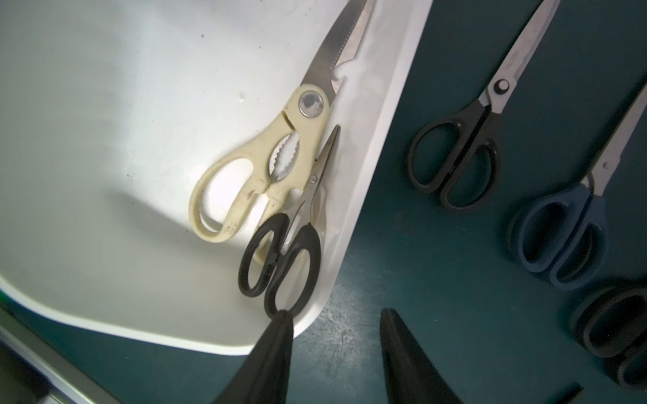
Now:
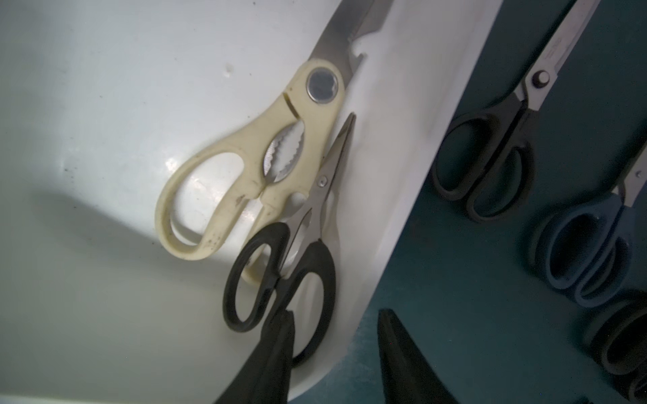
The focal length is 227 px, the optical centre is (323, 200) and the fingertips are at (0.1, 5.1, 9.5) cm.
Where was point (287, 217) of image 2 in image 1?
[287, 208]
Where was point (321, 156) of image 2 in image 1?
[313, 159]
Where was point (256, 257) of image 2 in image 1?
[264, 242]
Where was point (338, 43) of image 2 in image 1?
[322, 71]
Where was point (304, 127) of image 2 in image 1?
[298, 136]
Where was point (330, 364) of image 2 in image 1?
[319, 308]
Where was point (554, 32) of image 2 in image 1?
[512, 47]
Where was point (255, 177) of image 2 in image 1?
[262, 176]
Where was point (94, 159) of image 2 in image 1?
[145, 170]
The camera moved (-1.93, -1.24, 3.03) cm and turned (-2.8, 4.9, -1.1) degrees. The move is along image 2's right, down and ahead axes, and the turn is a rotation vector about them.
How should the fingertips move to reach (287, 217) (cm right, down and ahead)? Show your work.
In image 1: (287, 208)
Lens distortion: small
Corrected for the turn = (287, 208) rotated by (2.8, -4.9, 1.1) degrees = (267, 196)
Parallax in y = 196 - 217 = -21 px
Pixels from centre = 196 - 200 = -4 px
Depth = (focal length × move down - pixels from centre × move ahead) / parallax = (227 × (-1.24) - (-4) × 3.03) / (-21) = (-281.48 - (-12.12)) / (-21) = -269.36 / (-21) = 12.8 cm
Right of the camera = (x - centre x) × depth / focal length = (287 - 323) × 12.8 / 227 = -2.0 cm
Down from the camera = (y - centre y) × depth / focal length = (217 - 200) × 12.8 / 227 = 1.0 cm
Offset = (right, down, depth) - fingertips = (-2.0, 1.0, 12.8) - (0.1, 5.1, 9.5) = (-2.1, -4.1, 3.3) cm
If I closed now, would that point be between the fingertips? no
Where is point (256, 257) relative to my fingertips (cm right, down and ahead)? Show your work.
In image 1: (264, 242)
Lens distortion: small
Corrected for the turn = (264, 242) rotated by (2.8, -4.9, 1.1) degrees = (243, 230)
Parallax in y = 230 - 257 = -27 px
Pixels from centre = 230 - 200 = 30 px
Depth = (focal length × move down - pixels from centre × move ahead) / parallax = (227 × (-1.24) - 30 × 3.03) / (-27) = (-281.48 - 90.9) / (-27) = -372.38 / (-27) = 13.8 cm
Right of the camera ≈ -4.1 cm
Down from the camera ≈ 3.3 cm
Offset = (right, down, depth) - fingertips = (-4.1, 3.3, 13.8) - (0.1, 5.1, 9.5) = (-4.2, -1.8, 4.3) cm
If I closed now, would that point be between the fingertips? no
